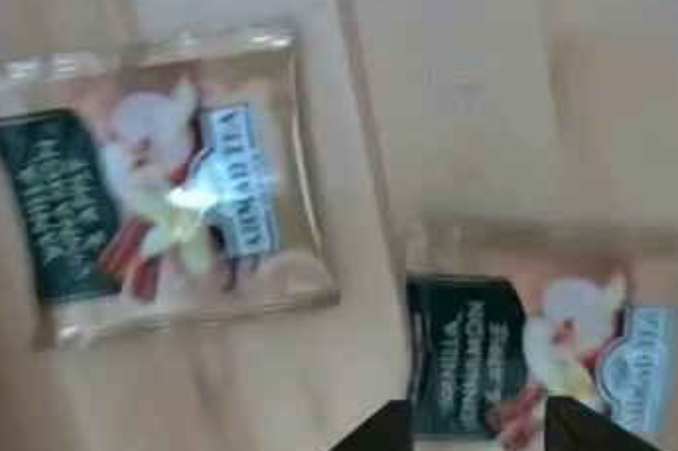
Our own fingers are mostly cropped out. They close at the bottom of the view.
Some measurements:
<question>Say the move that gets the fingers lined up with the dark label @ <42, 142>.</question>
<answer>Left 9.7 centimetres, then up 4.4 centimetres</answer>
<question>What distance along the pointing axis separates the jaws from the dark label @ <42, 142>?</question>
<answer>5.1 centimetres</answer>
